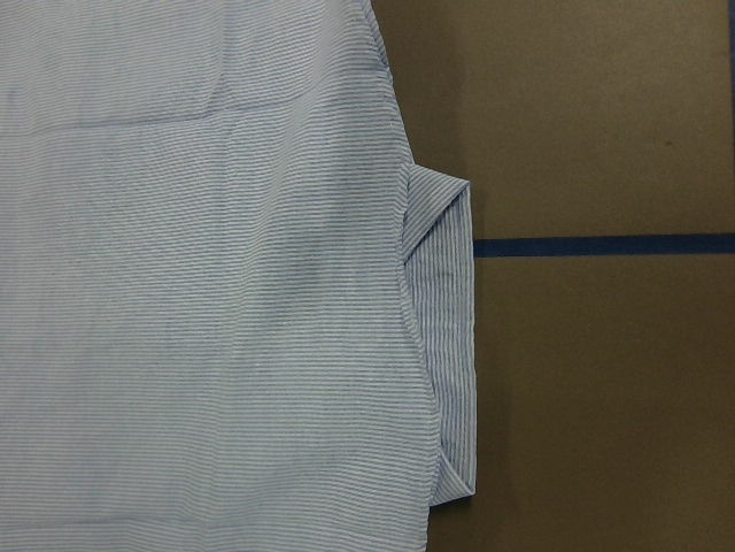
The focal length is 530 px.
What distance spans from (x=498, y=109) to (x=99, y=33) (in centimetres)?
29.1

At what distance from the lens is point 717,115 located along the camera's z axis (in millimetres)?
265

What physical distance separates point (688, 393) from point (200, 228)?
29.0 cm

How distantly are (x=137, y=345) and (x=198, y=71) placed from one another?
0.604ft

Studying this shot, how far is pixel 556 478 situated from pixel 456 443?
0.05 metres

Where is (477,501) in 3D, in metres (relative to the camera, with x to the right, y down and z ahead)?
(0.057, 0.121, 0.281)

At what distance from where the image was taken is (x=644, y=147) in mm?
273

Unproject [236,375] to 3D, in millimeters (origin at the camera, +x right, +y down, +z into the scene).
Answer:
(-81, 61, 322)

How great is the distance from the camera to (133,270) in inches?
13.90

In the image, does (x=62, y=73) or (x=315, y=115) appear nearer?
(x=315, y=115)

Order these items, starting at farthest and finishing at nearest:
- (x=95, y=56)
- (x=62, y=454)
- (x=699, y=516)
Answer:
(x=95, y=56)
(x=62, y=454)
(x=699, y=516)

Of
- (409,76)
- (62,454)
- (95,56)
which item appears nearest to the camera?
(409,76)

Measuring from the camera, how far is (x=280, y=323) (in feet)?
1.04

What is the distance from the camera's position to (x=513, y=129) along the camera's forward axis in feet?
0.96

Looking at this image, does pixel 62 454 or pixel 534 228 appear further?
pixel 62 454

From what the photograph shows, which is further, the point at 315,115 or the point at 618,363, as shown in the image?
the point at 315,115

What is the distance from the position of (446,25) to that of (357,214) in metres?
0.12

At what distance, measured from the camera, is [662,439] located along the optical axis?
10.19 inches

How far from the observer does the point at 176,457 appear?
328mm

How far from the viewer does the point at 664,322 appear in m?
0.26

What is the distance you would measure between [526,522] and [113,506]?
252mm

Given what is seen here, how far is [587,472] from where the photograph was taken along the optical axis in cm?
26.7

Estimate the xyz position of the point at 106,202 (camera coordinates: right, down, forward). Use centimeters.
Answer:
(-18.2, -4.9, 36.8)
